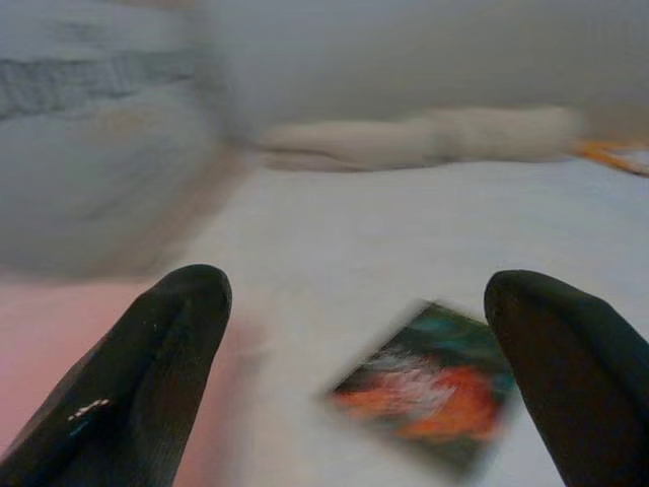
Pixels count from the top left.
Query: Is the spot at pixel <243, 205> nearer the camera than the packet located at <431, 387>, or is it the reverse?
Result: The packet located at <431, 387>
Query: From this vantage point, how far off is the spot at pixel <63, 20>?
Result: 56.4 centimetres
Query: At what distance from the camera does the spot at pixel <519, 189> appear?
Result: 89.8 centimetres
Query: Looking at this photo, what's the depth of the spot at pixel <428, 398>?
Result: 38.5 centimetres
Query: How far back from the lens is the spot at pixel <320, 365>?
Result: 43.8 centimetres
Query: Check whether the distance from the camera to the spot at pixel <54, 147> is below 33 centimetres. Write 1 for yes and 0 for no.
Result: 0
